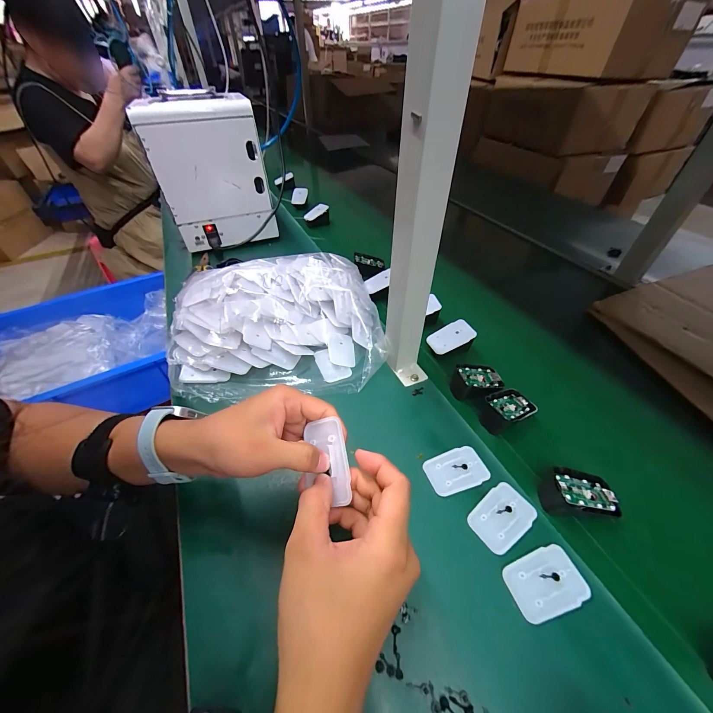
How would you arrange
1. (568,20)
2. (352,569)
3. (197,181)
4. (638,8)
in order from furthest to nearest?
(568,20) → (638,8) → (197,181) → (352,569)

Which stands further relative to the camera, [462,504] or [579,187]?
[579,187]

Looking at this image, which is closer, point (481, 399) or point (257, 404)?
point (257, 404)

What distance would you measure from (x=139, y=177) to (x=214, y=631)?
1522 mm

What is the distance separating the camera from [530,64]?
1.188m

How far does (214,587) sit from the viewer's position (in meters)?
0.280

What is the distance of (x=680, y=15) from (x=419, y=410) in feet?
4.953

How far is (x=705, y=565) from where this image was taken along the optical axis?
0.966ft

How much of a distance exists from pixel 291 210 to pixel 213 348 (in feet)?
2.104

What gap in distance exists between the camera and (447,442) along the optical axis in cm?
37.3

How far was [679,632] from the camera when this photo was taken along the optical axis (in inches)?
10.24

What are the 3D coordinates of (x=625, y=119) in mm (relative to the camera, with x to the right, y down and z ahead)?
(1005, -885, 1139)

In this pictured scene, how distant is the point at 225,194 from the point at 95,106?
0.889m

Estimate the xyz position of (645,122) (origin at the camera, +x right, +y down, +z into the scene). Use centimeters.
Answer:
(110.2, -89.4, 116.6)

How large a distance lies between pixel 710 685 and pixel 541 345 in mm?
398

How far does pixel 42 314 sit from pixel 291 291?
0.815 metres

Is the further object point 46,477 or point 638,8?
point 638,8

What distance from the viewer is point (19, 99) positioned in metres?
1.029

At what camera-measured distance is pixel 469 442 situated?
0.373 metres

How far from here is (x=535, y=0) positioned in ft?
3.599

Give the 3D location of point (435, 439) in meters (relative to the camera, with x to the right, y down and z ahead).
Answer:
(0.097, 0.103, 0.376)

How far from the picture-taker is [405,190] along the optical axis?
316mm

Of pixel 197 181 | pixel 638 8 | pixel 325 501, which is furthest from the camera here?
pixel 638 8
